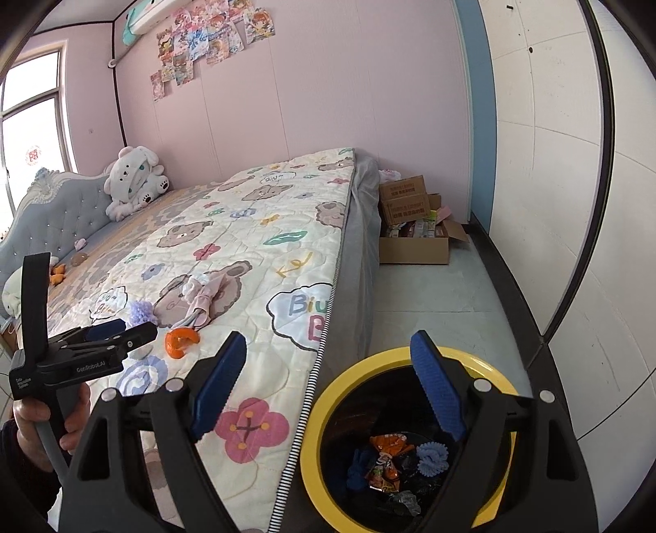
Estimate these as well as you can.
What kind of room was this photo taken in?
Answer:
It was taken in a bedroom.
In this photo, does the cardboard box at pixel [414, 230] lie less than 320 cm from the point the shot was taken from? Answer yes or no.
Answer:
yes
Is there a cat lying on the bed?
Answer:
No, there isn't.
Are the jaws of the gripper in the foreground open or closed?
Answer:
The gripper's jaws are open.
depth from camera for the blue pompom at pixel [431, 455]
Answer:
32.3 cm
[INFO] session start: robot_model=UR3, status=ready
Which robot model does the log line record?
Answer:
The log line records the robot model as UR3.
How far from the point at [527, 272] is the point at [251, 420]?
Answer:
101.9 cm
